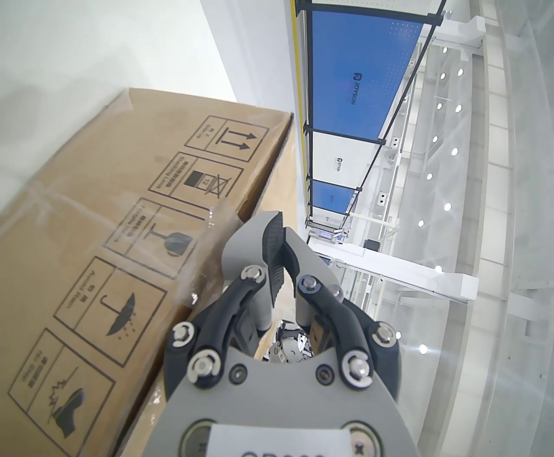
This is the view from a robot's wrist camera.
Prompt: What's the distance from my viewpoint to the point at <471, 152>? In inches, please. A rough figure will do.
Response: 299in

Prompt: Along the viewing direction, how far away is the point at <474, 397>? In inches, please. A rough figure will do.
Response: 220in

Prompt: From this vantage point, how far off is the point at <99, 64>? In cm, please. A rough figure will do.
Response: 15cm

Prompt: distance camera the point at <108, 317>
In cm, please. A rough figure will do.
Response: 9cm

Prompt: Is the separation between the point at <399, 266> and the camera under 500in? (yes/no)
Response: yes

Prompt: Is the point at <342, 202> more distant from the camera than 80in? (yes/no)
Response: yes

